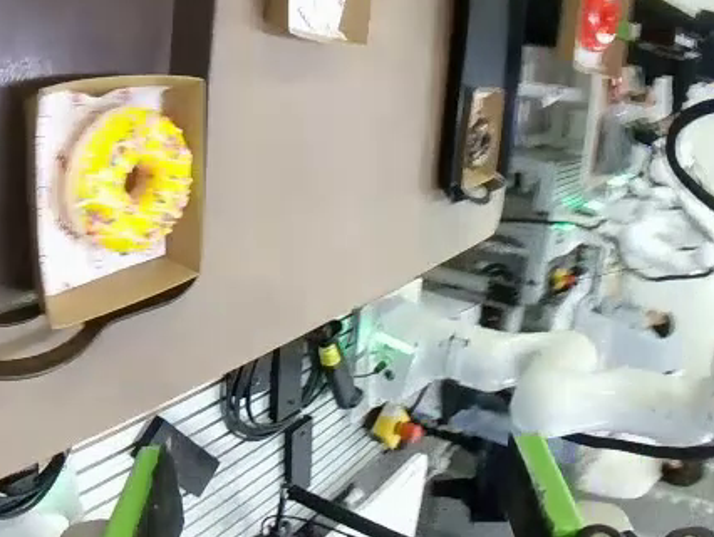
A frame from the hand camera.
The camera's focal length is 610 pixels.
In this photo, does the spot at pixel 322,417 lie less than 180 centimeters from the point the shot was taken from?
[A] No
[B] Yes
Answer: B
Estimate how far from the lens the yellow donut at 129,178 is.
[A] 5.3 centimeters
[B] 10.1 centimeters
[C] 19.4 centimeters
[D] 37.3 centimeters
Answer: D
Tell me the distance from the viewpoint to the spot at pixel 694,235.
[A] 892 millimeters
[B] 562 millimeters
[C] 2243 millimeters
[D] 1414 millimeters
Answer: C
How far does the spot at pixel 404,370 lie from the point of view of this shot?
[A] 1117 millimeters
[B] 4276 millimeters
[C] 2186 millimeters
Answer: A
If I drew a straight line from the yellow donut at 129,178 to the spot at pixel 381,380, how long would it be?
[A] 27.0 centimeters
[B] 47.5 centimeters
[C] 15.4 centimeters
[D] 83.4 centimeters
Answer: D
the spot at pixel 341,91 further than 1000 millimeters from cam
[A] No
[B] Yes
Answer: A
